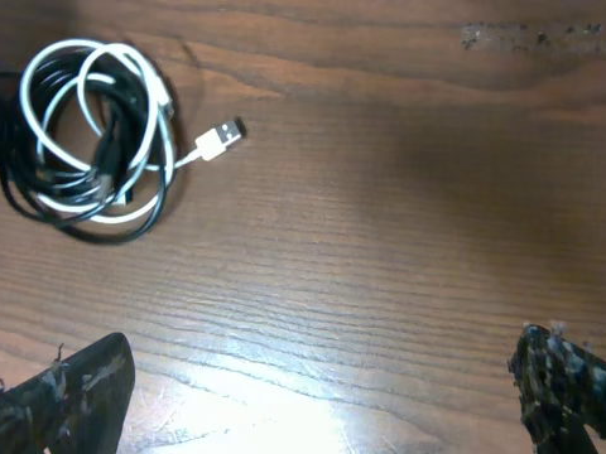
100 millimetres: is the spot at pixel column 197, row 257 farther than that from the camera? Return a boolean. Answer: True
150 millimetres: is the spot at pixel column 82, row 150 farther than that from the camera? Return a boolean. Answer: True
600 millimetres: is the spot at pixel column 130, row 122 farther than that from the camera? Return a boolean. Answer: False
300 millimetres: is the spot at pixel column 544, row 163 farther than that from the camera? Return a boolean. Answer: False
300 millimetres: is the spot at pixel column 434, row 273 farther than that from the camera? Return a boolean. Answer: False
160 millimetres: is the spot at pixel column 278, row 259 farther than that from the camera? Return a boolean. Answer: True
